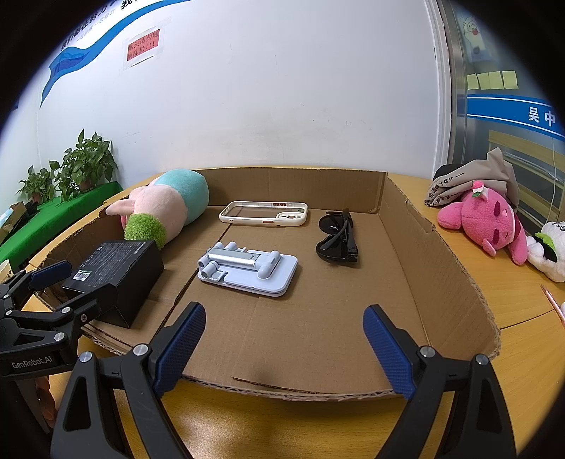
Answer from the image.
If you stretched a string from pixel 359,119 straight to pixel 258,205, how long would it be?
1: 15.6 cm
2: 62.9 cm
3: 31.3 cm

2

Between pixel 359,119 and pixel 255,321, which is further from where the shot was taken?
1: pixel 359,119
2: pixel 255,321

1

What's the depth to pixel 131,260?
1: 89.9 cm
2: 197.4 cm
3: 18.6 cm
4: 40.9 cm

3

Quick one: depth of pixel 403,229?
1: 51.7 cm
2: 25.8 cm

2

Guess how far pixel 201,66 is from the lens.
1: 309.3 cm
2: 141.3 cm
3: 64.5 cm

3

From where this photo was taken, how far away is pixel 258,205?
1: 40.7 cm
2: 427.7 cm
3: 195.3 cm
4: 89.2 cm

1

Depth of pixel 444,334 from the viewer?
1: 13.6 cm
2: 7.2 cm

1

